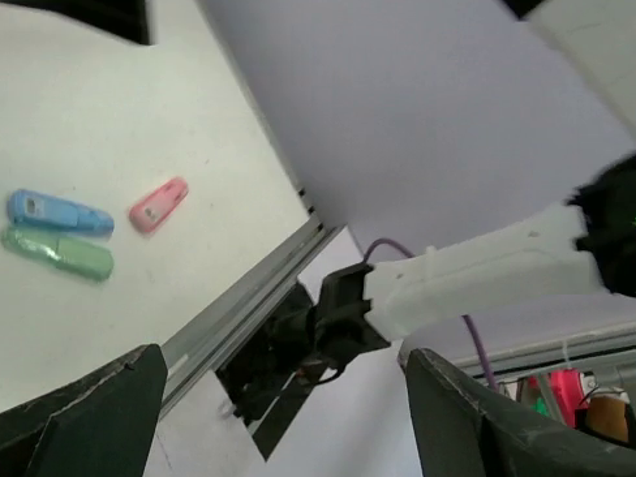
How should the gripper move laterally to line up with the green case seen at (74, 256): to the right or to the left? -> left
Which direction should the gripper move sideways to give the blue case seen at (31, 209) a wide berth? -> right
